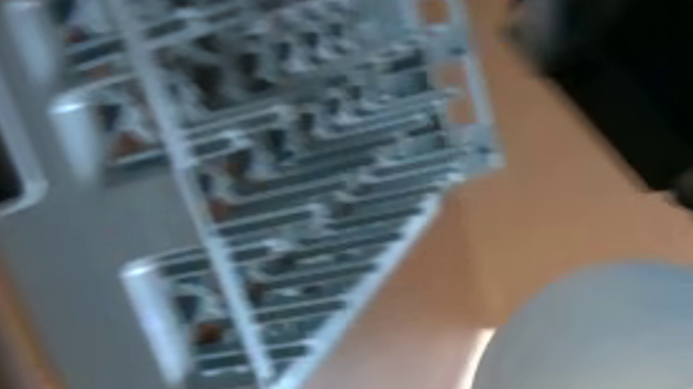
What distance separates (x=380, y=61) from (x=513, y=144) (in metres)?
0.272

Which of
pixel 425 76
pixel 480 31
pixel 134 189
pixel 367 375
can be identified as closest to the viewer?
pixel 134 189

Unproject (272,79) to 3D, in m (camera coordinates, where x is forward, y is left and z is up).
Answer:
(0.575, 0.048, 0.077)

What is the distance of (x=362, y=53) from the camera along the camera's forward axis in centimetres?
70.3

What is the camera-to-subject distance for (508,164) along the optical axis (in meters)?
0.950

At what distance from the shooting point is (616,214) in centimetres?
92.2

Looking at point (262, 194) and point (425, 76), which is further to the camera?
point (425, 76)

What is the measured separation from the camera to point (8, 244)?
1.168 feet

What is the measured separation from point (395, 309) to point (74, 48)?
1.513 ft

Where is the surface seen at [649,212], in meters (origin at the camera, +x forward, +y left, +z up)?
(0.907, -0.346, -0.019)

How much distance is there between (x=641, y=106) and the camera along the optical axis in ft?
0.742

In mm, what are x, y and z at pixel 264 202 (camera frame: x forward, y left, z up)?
(528, 50, -6)

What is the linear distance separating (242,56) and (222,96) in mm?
44

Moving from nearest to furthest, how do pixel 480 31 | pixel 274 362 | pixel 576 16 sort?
pixel 576 16, pixel 274 362, pixel 480 31

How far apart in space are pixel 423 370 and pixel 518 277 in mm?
265

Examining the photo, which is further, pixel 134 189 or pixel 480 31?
pixel 480 31

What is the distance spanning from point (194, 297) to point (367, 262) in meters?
0.203

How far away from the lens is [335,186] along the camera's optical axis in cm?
49.4

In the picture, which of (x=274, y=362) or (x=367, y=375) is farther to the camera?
(x=367, y=375)

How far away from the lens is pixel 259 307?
0.490 metres

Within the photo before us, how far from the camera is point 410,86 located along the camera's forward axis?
760mm

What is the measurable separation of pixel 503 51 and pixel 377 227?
401 mm

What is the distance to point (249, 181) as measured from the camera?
0.537 metres
